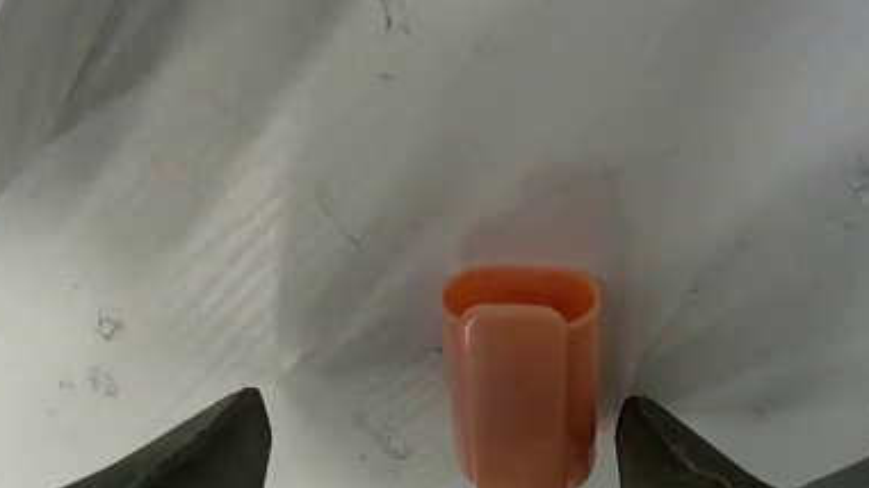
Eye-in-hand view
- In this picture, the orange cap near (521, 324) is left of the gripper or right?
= right
